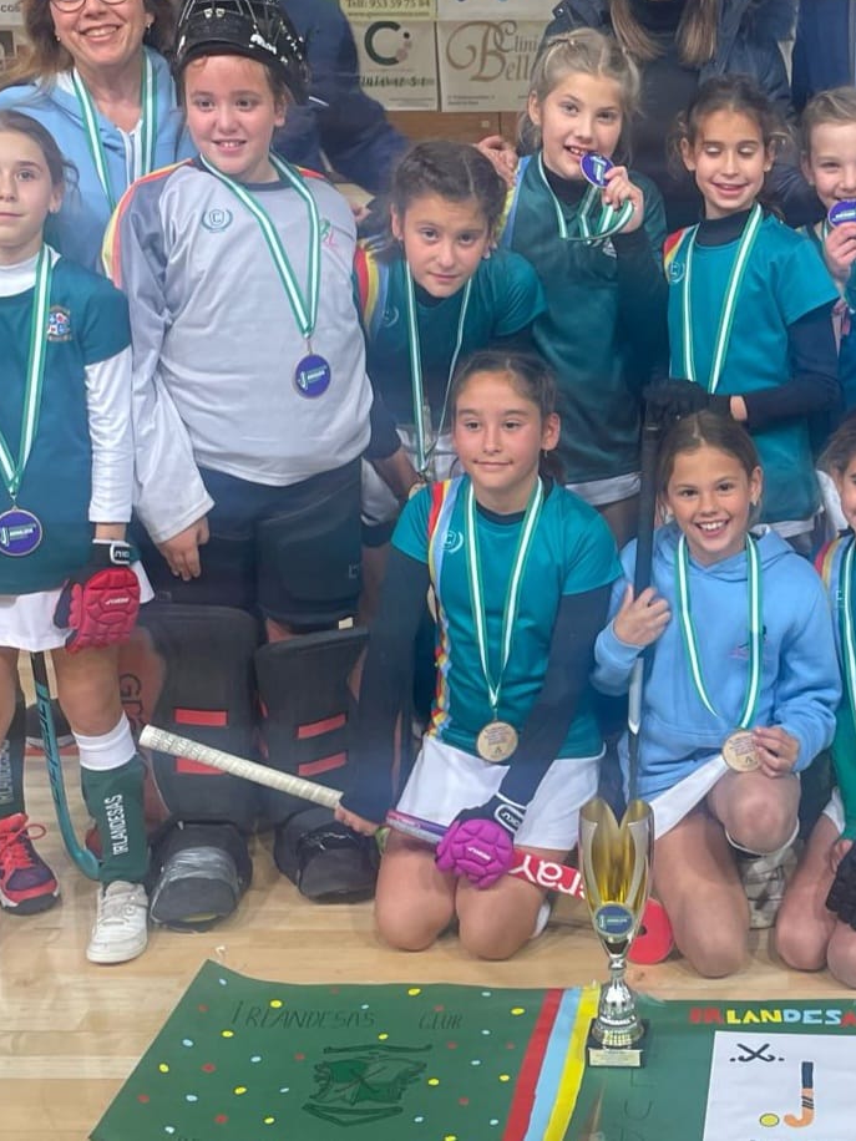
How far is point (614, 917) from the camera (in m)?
2.439
